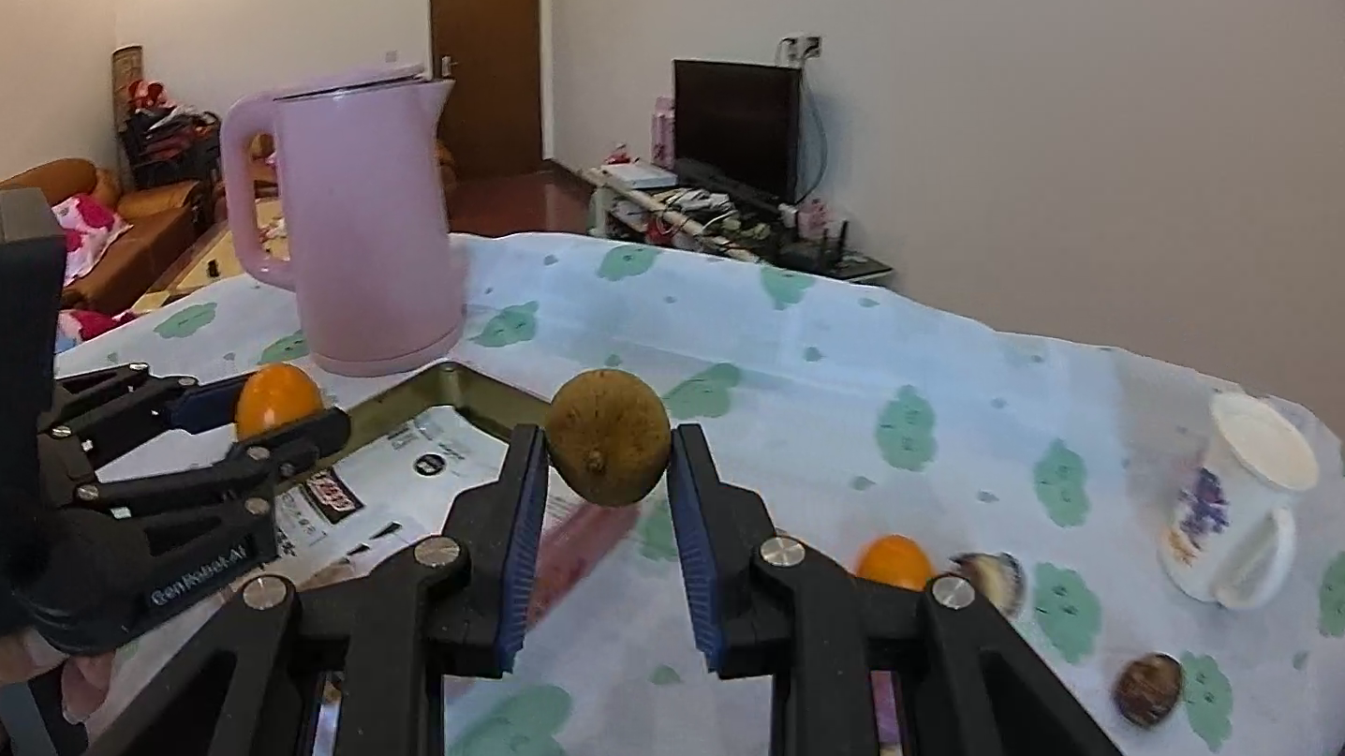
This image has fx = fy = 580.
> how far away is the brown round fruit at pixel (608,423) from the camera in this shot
The depth is 11.2 cm.
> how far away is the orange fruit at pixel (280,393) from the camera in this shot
The depth is 18.7 cm.
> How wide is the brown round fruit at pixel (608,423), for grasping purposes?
Around 2.4 cm across.
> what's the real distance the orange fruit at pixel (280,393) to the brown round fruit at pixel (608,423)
The distance is about 14.3 cm.
